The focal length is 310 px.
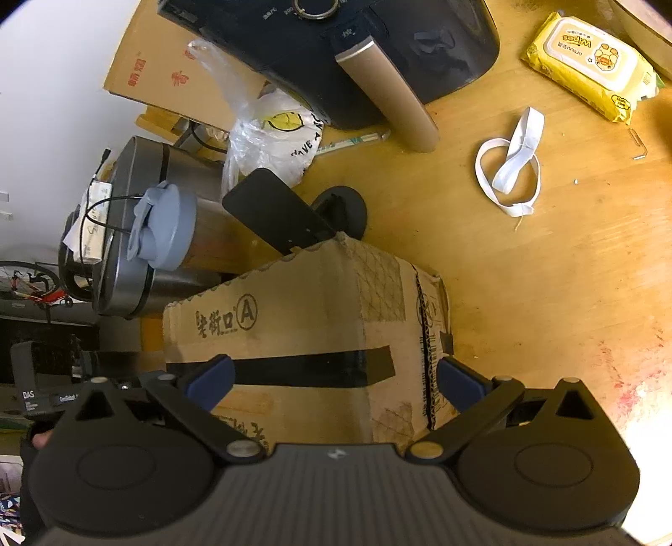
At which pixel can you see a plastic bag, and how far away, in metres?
[273, 135], 0.338 metres

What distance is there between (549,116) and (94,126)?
4.066ft

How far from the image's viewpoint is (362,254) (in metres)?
0.162

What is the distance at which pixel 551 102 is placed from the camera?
217mm

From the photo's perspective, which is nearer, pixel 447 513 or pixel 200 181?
pixel 447 513

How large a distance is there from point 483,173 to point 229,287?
9.57 inches

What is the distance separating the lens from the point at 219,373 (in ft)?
0.349

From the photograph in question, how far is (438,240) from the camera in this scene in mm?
287

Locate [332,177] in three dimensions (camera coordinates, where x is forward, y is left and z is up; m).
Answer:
(0.374, 0.004, 0.133)

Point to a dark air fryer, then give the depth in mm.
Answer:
[336,51], 182 mm

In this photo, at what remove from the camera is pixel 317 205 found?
0.368m

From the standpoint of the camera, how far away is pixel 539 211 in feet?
0.750

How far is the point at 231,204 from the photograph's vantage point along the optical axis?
0.272 metres

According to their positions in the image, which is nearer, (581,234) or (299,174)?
(581,234)

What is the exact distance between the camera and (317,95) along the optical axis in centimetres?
28.2

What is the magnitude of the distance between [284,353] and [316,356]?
0.023 metres

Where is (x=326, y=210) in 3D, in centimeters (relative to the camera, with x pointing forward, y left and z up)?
(35.8, 1.1, 8.6)

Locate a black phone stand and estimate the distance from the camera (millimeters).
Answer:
[286, 219], 285 millimeters

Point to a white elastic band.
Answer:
[510,168]

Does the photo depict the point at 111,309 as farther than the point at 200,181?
No

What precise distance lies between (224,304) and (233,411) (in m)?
0.075
